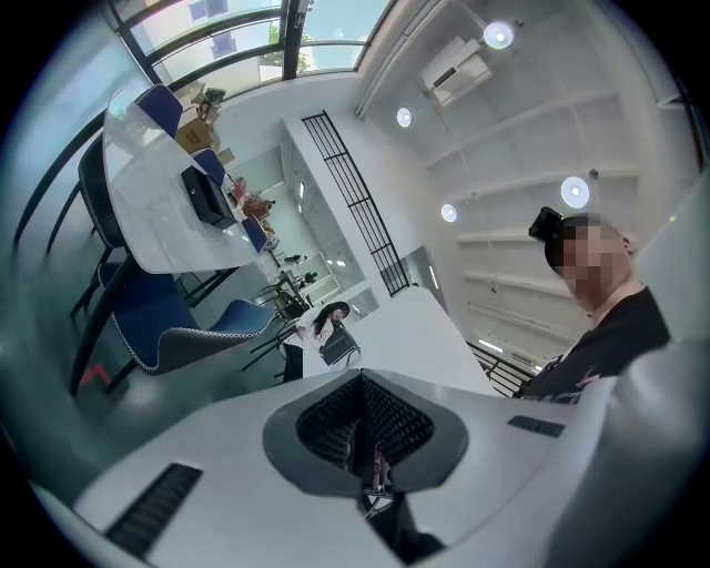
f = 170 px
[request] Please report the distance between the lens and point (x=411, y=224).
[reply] 4.86m
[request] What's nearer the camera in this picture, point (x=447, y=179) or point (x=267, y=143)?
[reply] point (x=267, y=143)
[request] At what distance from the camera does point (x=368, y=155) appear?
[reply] 4.04m
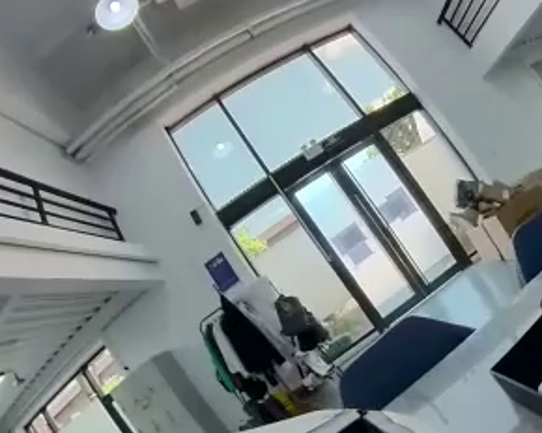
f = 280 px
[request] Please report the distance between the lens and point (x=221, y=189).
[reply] 4.16m
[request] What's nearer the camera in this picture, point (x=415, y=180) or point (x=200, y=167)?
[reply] point (x=415, y=180)
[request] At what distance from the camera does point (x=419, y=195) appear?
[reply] 3.56m
